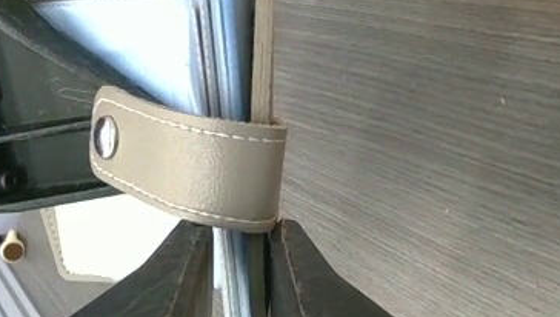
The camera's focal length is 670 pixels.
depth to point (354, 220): 34 cm
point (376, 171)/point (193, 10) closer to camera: point (193, 10)
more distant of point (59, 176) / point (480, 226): point (480, 226)
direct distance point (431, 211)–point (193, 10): 20 cm
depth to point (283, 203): 38 cm
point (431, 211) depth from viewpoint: 30 cm
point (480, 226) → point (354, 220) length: 7 cm
